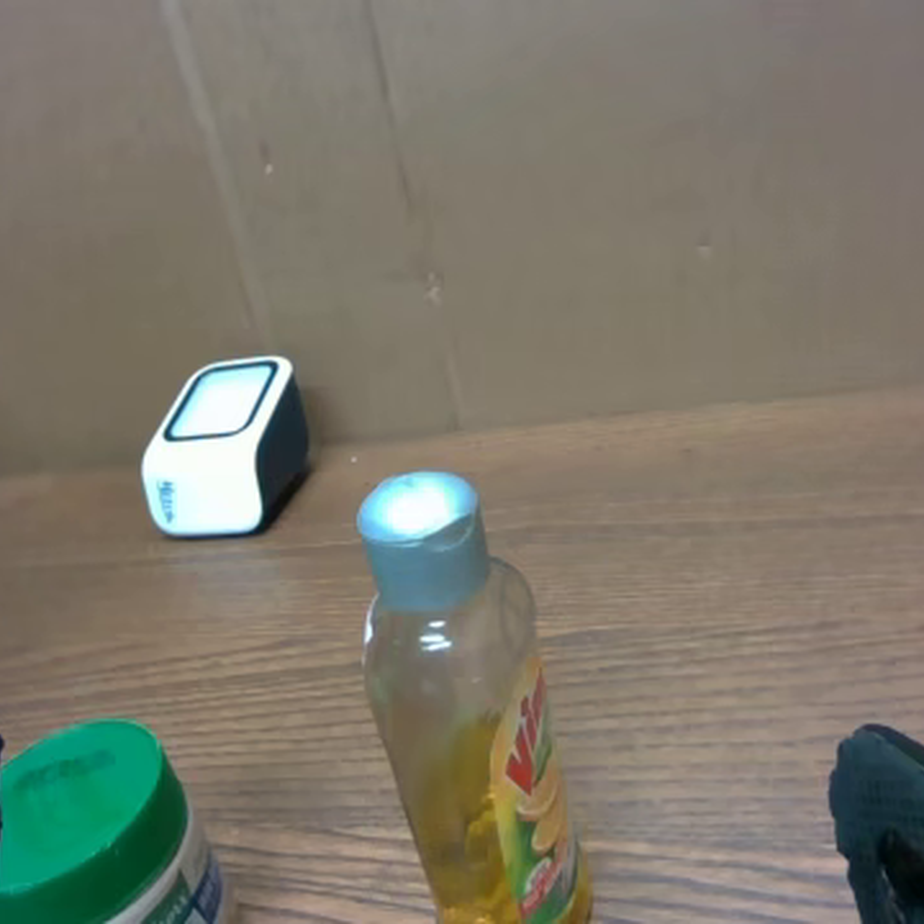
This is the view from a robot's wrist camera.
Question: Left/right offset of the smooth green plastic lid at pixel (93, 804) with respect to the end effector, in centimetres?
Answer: left: 10

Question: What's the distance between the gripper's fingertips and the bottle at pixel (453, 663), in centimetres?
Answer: 12

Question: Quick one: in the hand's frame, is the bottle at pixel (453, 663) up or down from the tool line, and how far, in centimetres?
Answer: down: 6

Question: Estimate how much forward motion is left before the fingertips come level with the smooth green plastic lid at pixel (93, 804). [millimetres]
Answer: 112

